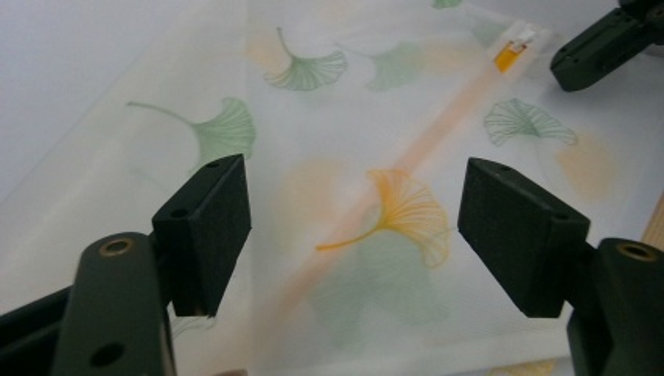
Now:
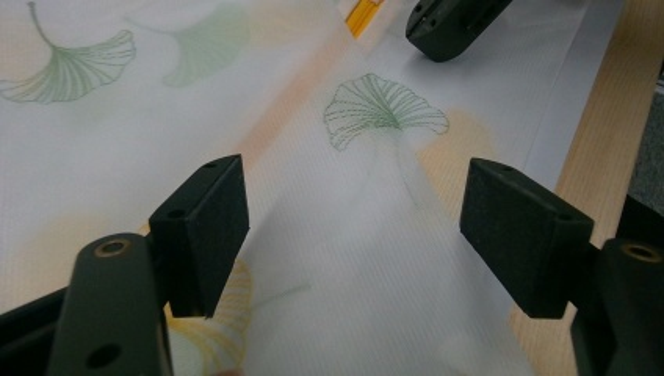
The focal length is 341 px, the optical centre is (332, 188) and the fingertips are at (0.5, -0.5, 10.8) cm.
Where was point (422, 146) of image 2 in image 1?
[556, 151]
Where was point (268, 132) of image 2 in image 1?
[443, 129]
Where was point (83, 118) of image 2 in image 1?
[317, 102]
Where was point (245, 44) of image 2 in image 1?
[421, 70]
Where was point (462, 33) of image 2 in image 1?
[597, 71]
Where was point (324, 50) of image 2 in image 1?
[480, 80]
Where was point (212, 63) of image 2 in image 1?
[399, 79]
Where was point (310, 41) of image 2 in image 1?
[468, 73]
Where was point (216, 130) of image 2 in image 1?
[406, 124]
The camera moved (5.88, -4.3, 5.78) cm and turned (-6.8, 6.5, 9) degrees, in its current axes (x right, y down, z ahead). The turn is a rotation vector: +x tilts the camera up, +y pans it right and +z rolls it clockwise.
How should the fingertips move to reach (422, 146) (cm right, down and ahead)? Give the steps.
Match in image 1: (556, 151)
Lens distortion: small
Corrected for the turn = (556, 151) rotated by (6.8, -6.5, -9) degrees = (498, 83)
Parallax in x = 498 − 422 = 76 px
Pixels from centre = 498 − 332 = 166 px
Depth = (focal length × move right − pixels from centre × move ahead) / parallax = (341 × 5.88 − 166 × 5.78) / 76 = (2005.08 − 959.48) / 76 = 1045.6 / 76 = 13.8 cm
Right of the camera = (x − centre x) × depth / focal length = (422 − 332) × 13.8 / 341 = 3.6 cm
Down from the camera = (y − centre y) × depth / focal length = (146 − 188) × 13.8 / 341 = -1.7 cm
Offset = (right, down, depth) − fingertips = (3.6, -1.7, 13.8) − (0.5, -0.5, 10.8) = (3.1, -1.2, 3.0) cm
Is that point where the fingertips would close? no
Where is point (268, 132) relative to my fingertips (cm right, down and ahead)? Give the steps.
Match in image 1: (443, 129)
Lens distortion: small
Corrected for the turn = (443, 129) rotated by (6.8, -6.5, -9) degrees = (391, 75)
Parallax in x = 391 − 268 = 123 px
Pixels from centre = 391 − 332 = 59 px
Depth = (focal length × move right − pixels from centre × move ahead) / parallax = (341 × 5.88 − 59 × 5.78) / 123 = (2005.08 − 341.02) / 123 = 1664.06 / 123 = 13.5 cm
Right of the camera = (x − centre x) × depth / focal length = (268 − 332) × 13.5 / 341 = -2.5 cm
Down from the camera = (y − centre y) × depth / focal length = (132 − 188) × 13.5 / 341 = -2.2 cm
Offset = (right, down, depth) − fingertips = (-2.5, -2.2, 13.5) − (0.5, -0.5, 10.8) = (-3.0, -1.7, 2.7) cm
Is that point where the fingertips would close? no
